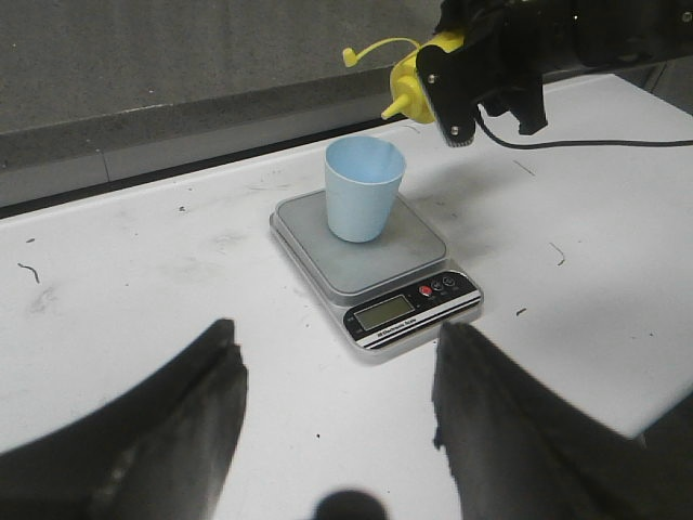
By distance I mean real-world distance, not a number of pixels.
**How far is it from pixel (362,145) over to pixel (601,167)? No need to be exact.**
409 mm

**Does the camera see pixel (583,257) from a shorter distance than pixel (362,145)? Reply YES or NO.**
NO

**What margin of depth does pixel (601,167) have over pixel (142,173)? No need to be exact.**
128 mm

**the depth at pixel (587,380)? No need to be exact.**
470 mm

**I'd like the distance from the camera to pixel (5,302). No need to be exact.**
470 mm

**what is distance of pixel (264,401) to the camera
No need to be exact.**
424 mm

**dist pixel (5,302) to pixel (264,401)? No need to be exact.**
249 mm

